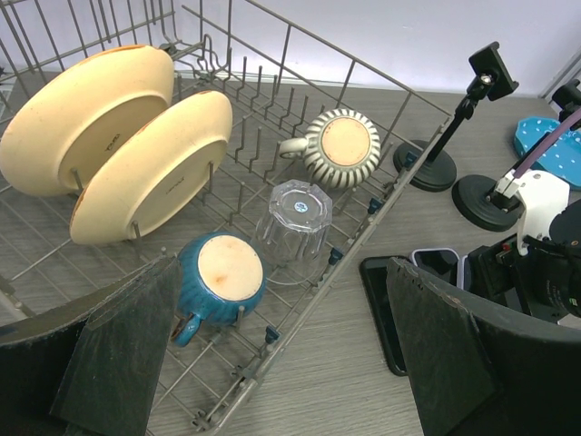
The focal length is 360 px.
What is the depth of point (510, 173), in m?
0.339
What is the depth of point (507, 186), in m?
0.332
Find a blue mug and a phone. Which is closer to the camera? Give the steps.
Blue mug: pixel (224, 277), depth ~ 30.2 cm
Phone: pixel (374, 267), depth ~ 46.7 cm
Compare the depths: 30.2 < 46.7
Answer: blue mug
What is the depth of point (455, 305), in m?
0.091
